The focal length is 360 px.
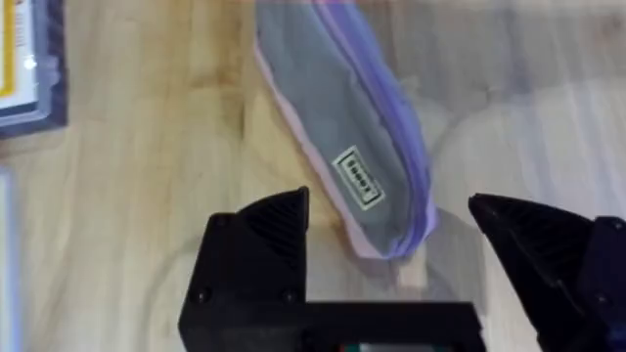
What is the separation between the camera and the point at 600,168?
29.1cm

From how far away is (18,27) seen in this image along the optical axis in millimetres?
283

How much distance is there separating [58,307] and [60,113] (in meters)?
0.156

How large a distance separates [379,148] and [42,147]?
0.276 meters

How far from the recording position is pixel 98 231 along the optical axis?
0.916ft

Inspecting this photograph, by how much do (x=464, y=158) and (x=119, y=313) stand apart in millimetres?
293

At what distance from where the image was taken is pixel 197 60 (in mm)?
316

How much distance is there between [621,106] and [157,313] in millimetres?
414

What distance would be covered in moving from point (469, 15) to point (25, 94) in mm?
377

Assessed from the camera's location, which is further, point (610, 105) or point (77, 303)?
point (610, 105)

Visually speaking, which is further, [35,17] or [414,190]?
[35,17]

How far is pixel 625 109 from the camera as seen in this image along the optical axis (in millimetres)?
304

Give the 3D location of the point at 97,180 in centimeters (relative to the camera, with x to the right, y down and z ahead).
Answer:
(-17.3, 0.0, 28.9)

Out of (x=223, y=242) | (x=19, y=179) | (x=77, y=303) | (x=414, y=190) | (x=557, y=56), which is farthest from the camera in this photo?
(x=557, y=56)

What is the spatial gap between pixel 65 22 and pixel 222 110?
17.4cm

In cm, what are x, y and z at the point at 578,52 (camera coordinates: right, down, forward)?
(24.0, -11.4, 31.8)

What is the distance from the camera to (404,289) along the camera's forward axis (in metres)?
0.267

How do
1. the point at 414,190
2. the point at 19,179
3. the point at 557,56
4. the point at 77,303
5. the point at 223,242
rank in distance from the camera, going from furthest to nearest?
the point at 557,56, the point at 19,179, the point at 77,303, the point at 414,190, the point at 223,242

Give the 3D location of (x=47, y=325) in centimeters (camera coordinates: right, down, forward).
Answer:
(-19.4, 10.7, 26.3)

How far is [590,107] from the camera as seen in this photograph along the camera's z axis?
30.4 cm

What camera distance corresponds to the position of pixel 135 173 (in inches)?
11.43

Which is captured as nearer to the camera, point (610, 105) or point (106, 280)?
point (106, 280)

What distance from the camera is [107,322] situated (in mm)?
263
